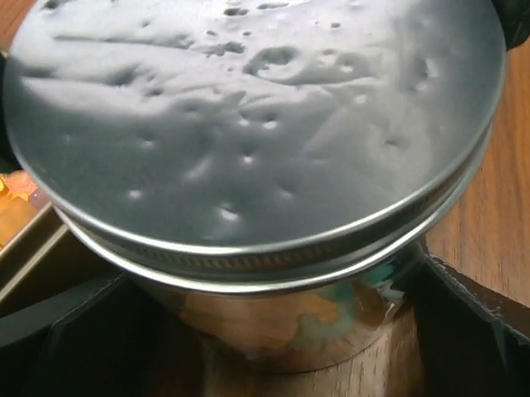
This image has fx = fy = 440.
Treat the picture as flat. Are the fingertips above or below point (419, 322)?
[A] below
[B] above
B
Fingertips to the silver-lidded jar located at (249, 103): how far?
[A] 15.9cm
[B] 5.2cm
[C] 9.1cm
C
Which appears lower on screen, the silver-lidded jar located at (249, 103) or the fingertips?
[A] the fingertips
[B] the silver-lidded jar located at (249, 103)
A
